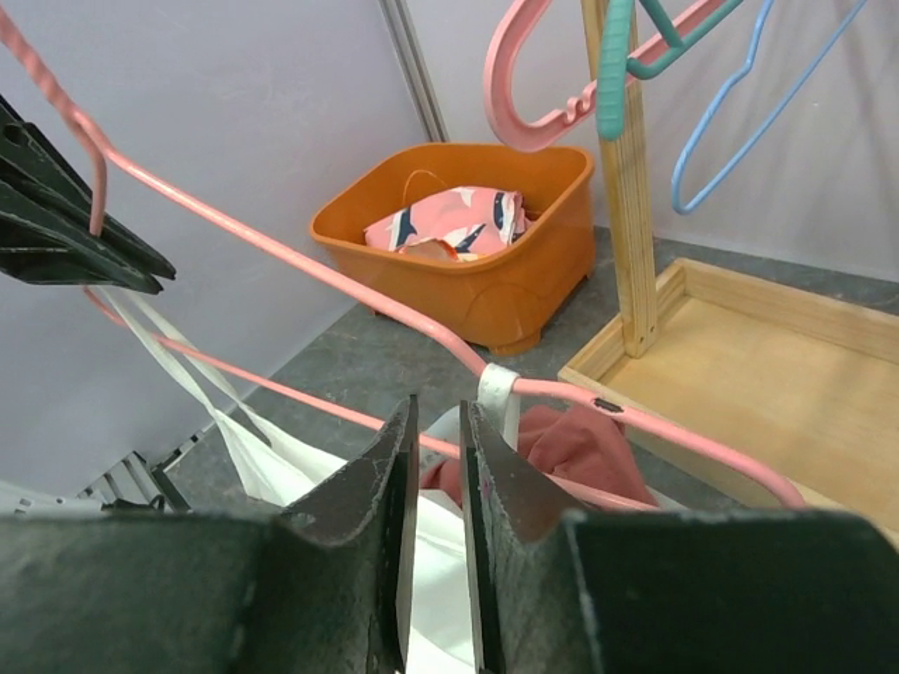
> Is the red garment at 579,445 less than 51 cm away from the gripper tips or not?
Yes
